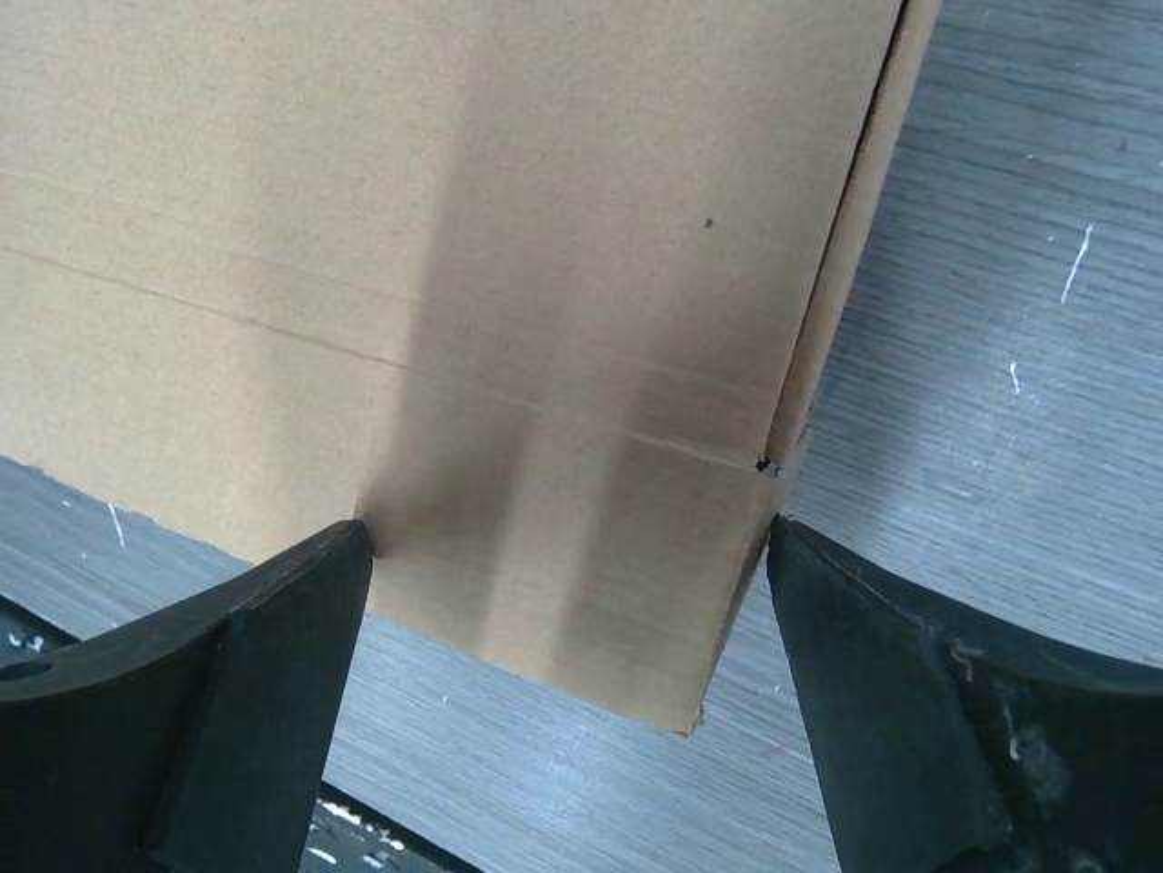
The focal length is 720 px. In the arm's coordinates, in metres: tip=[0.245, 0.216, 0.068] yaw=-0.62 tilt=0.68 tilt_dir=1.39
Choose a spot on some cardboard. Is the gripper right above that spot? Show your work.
Cardboard: pixel (478, 277)
Going straight down, the gripper lands at: (561, 530)
Offset right in the image ≈ -0.012 m
Offset up in the image ≈ 0.052 m
Image right, in the arm's axes = (cos(yaw), sin(yaw)) = (cos(-0.62), sin(-0.62)) = (0.814, -0.581)
Image up, in the arm's axes = (-sin(yaw), cos(yaw)) = (0.581, 0.814)
Move = offset right × image right + offset up × image up = -0.012 × (0.814, -0.581) + 0.052 × (0.581, 0.814) = (0.020, 0.049) m
Target = tip + move = (0.245, 0.216) + (0.020, 0.049) = (0.265, 0.265) m
Distance to move = √(0.020² + 0.049²) = 0.053 m
Lined up (within 0.02 m)? 0.053 ≥ 0.02, so no
